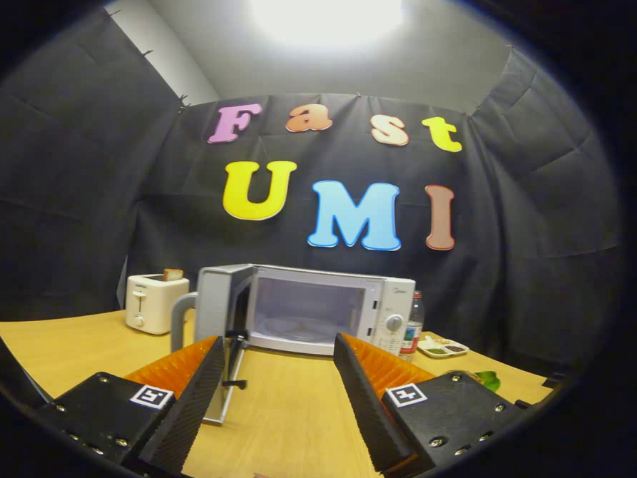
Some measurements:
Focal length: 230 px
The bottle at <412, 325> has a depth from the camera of 0.490 metres.
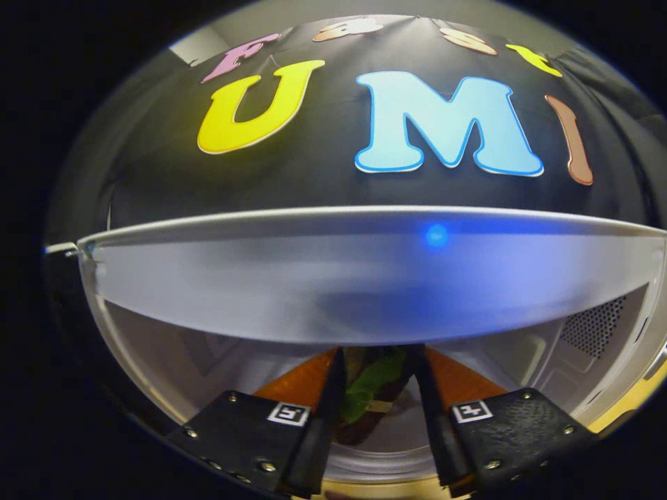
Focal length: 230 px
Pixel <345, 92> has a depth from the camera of 0.339 metres.
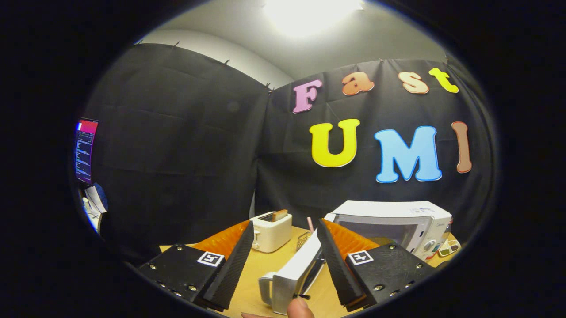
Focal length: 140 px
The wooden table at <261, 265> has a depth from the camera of 0.385 metres.
